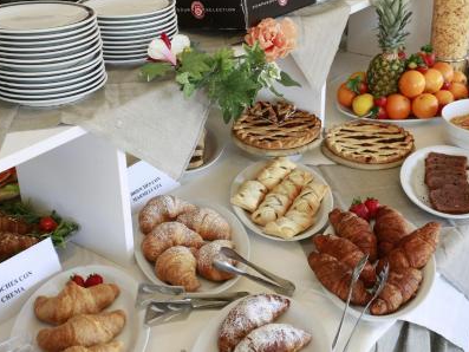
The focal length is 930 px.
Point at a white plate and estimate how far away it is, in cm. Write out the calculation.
Location: (288, 317)
Edge pixels: (200, 332), (321, 325)
Size in pixels = √((321 − 200)² + (332 − 325)²) = 121 px
Real size ≈ 24.1 cm
Depth = focal length × real size ÷ size in pixels = 930 × 24.1 ÷ 121 = 185.2 cm
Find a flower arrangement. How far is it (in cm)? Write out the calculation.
Location: (226, 65)
Edge pixels: (141, 73), (294, 47)
Size in pixels = √((294 − 141)² + (73 − 47)²) = 155 px
Real size ≈ 35.2 cm
Depth = focal length × real size ÷ size in pixels = 930 × 35.2 ÷ 155 = 211.2 cm
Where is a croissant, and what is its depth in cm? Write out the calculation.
Location: (75, 302)
Edge pixels: (36, 312), (118, 291)
Size in pixels = √((118 − 36)² + (312 − 291)²) = 85 px
Real size ≈ 17.1 cm
Depth = focal length × real size ÷ size in pixels = 930 × 17.1 ÷ 85 = 187.1 cm
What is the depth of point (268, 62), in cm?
218.3
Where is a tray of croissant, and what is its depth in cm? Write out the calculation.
Location: (379, 252)
Edge pixels: (314, 247), (435, 273)
Size in pixels = √((435 − 314)² + (273 − 247)²) = 124 px
Real size ≈ 26.1 cm
Depth = focal length × real size ÷ size in pixels = 930 × 26.1 ÷ 124 = 195.8 cm
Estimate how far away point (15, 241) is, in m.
1.962
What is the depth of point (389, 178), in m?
2.396
